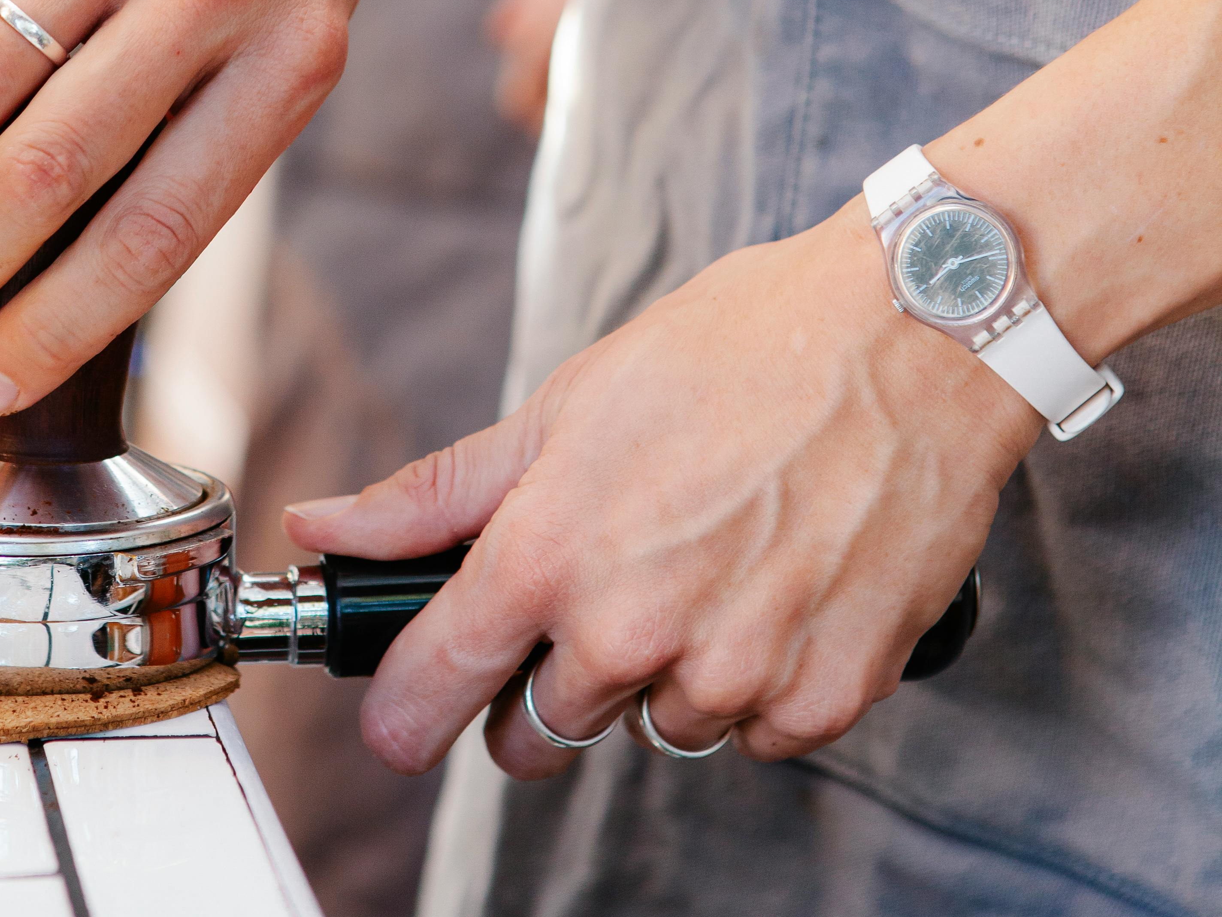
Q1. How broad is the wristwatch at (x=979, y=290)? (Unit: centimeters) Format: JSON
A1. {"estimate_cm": 2.2}

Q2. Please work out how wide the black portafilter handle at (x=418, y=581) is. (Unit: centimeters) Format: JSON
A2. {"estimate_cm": 3.1}

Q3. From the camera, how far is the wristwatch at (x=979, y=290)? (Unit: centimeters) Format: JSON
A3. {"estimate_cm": 61.5}

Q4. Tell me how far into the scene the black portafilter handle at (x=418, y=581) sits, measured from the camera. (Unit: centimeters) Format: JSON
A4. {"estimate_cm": 63.4}

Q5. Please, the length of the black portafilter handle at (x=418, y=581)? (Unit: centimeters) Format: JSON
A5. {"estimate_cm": 12.5}

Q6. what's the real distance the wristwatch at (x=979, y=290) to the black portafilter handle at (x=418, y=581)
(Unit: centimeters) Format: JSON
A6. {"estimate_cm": 12.1}

